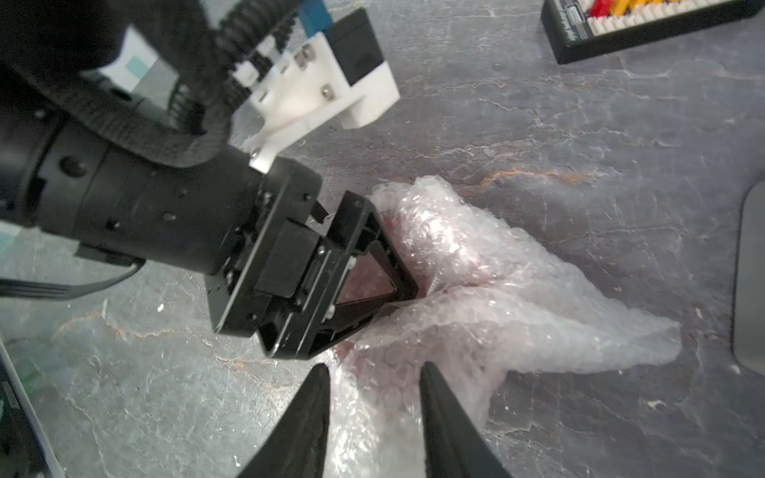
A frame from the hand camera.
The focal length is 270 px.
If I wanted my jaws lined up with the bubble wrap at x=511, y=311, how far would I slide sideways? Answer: 51 millimeters to the right
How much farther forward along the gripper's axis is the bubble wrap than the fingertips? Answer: 17 millimeters
